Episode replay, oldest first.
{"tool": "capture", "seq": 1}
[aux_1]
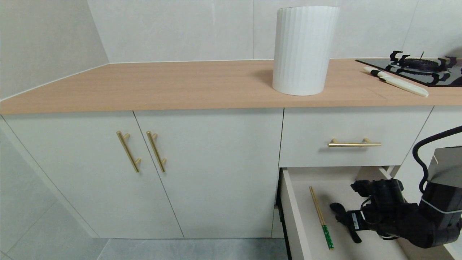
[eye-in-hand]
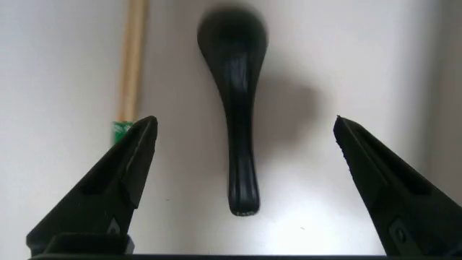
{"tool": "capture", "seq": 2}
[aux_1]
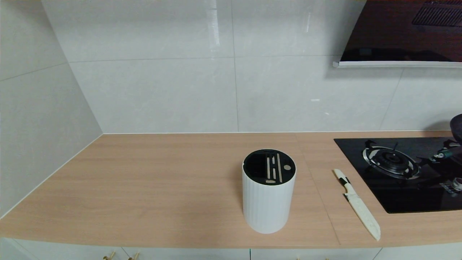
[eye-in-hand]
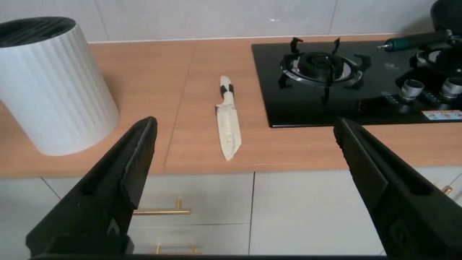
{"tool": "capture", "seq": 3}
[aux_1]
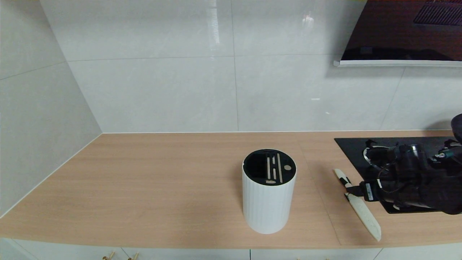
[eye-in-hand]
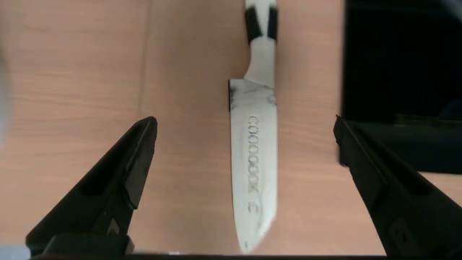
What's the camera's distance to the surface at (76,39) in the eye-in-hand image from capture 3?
249 mm
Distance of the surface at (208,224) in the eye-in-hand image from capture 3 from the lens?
235 mm
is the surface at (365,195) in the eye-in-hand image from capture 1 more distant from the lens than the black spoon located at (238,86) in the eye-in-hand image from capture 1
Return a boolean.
false
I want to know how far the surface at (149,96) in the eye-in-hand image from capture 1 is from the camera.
181 mm
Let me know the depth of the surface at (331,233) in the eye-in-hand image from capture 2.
660 mm
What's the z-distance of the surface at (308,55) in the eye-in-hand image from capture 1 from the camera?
179 mm
